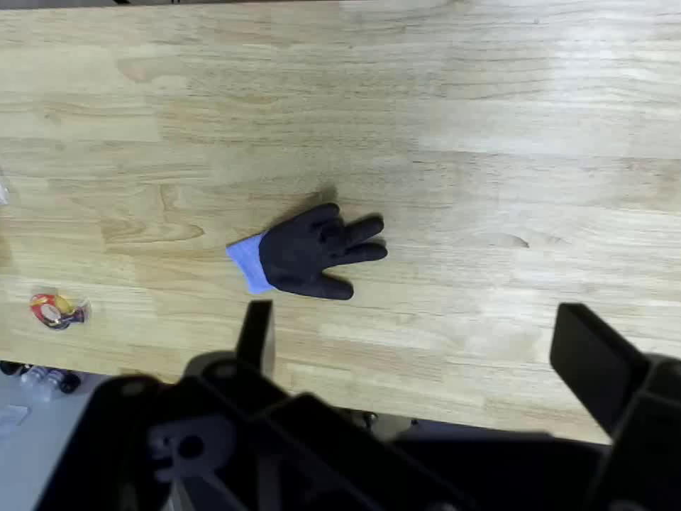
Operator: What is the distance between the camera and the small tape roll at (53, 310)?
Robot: about 74 cm
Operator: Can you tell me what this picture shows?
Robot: A black glove with a blue cuff lies on a light wooden table, with a small red and yellow item near the left edge and a black gripper in the foreground.
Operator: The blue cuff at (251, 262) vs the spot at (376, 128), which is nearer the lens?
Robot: the spot at (376, 128)
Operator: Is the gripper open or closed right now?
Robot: The gripper is open.
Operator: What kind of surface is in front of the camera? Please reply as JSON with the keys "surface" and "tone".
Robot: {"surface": "wooden tabletop", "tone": "light"}
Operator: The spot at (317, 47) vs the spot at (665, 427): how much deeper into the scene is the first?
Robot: about 41 cm
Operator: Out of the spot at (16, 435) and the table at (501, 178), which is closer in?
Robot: the table at (501, 178)
